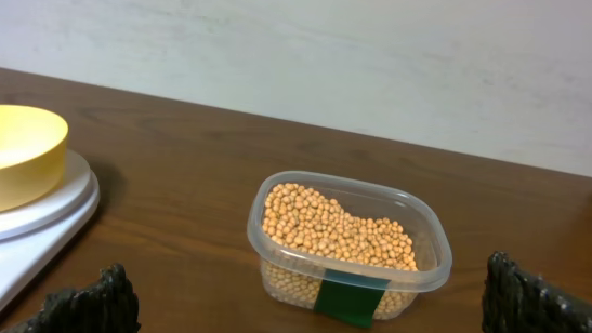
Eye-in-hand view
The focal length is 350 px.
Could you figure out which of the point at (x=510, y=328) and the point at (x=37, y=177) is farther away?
The point at (x=37, y=177), I'd say.
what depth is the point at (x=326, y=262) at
The point at (x=326, y=262) sits about 9.3 inches away.
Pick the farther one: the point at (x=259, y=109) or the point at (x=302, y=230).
That would be the point at (x=259, y=109).
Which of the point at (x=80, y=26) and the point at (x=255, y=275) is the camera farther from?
The more distant is the point at (x=80, y=26).
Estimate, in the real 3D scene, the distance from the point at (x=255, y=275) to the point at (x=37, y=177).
They're about 7.5 inches apart.
